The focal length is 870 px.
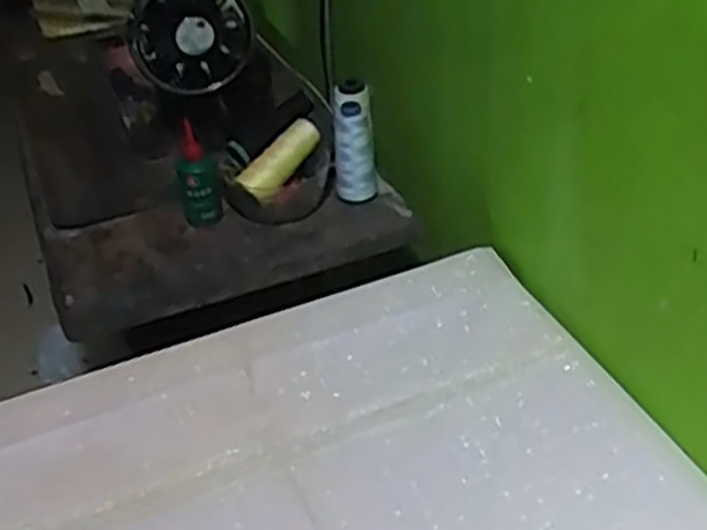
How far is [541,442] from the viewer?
698 millimetres

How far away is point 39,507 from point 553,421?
1.357 ft

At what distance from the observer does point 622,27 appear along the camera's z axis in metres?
0.647

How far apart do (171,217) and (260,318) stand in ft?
0.691

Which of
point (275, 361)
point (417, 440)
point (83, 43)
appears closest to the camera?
point (417, 440)

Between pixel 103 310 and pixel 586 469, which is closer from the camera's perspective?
pixel 586 469

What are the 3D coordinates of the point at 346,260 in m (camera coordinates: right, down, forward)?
(-0.007, -0.005, 0.936)

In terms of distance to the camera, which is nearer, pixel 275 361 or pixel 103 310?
pixel 275 361

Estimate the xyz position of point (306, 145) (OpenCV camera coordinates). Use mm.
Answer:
(-54, -138, 1003)

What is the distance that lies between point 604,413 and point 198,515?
0.337 meters

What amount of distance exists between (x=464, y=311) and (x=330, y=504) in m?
0.246

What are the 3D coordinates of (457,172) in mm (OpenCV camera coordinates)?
(119, -106, 991)

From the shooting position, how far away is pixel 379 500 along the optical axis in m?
0.663

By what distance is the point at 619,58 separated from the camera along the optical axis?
2.169ft

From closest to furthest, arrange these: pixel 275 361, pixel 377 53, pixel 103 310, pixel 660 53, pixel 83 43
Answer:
pixel 660 53, pixel 275 361, pixel 103 310, pixel 377 53, pixel 83 43

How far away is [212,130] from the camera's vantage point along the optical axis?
107.3 centimetres

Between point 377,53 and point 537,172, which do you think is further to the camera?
point 377,53

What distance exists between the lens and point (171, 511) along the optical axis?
2.221ft

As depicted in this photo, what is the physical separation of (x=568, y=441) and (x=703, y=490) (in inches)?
4.21

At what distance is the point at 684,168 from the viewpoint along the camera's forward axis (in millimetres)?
611

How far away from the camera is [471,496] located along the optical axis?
2.168 feet

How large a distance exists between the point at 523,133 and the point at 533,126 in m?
0.022

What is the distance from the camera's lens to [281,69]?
1081 millimetres
